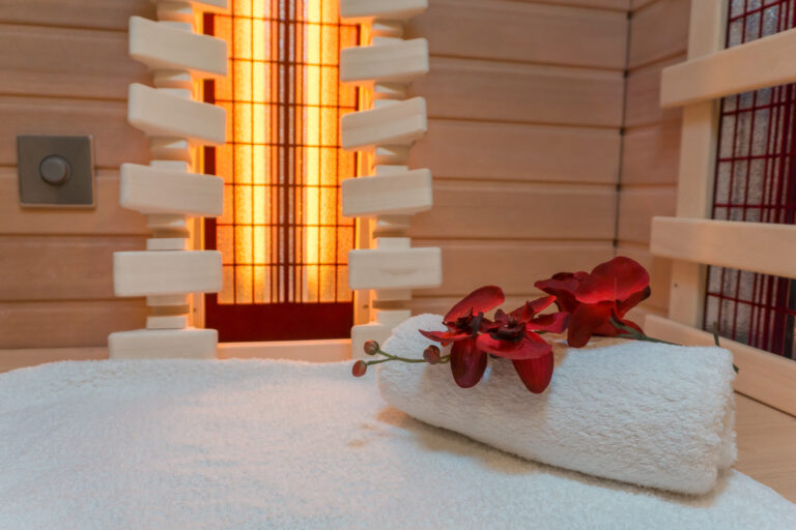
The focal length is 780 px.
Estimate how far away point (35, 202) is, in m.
1.018
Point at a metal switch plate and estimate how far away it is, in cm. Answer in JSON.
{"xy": [56, 171], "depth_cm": 101.1}
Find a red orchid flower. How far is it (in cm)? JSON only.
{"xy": [599, 298], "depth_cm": 71.0}
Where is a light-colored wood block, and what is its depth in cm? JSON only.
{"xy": [166, 272], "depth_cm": 91.8}
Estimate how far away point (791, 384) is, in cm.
82.7
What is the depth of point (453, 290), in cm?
115.0
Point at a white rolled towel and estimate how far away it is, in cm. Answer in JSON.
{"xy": [586, 408], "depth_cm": 64.5}
